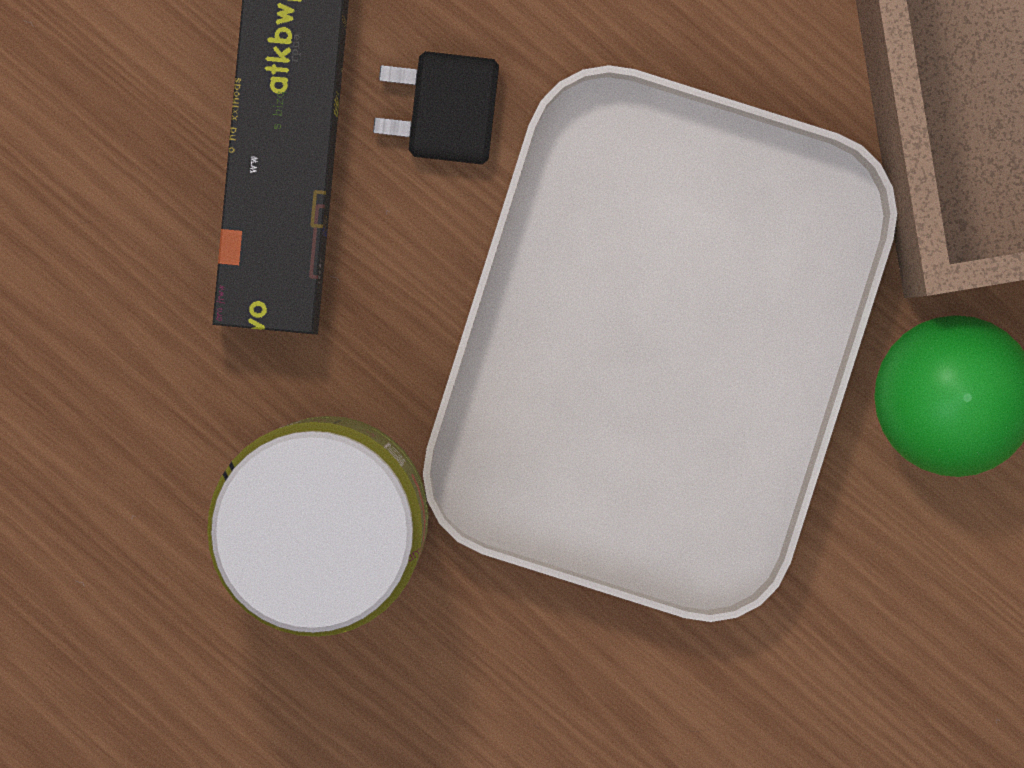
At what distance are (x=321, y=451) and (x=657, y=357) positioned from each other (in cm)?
18.3

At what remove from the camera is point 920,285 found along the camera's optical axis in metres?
1.297

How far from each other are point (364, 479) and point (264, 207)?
145 mm

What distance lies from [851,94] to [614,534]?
0.692ft

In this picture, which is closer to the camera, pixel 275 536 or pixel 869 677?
pixel 275 536

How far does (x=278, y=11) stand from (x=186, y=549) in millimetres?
230

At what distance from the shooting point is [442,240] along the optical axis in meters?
1.357

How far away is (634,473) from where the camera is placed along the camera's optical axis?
1355 mm

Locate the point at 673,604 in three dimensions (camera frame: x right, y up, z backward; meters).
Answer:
(0.068, -0.093, -1.349)

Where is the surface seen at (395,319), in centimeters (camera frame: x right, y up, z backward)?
(-4.9, 2.7, -135.8)

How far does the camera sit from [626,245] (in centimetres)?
135.4

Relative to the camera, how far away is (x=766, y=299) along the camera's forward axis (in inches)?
53.32

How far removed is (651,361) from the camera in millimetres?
1355

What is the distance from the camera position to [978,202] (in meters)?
1.354

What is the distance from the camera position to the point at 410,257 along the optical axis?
4.453 feet

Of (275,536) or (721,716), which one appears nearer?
(275,536)

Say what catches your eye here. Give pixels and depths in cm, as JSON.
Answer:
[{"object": "plug", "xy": [446, 107], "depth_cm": 133.7}, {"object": "jar", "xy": [318, 525], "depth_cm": 123.7}]
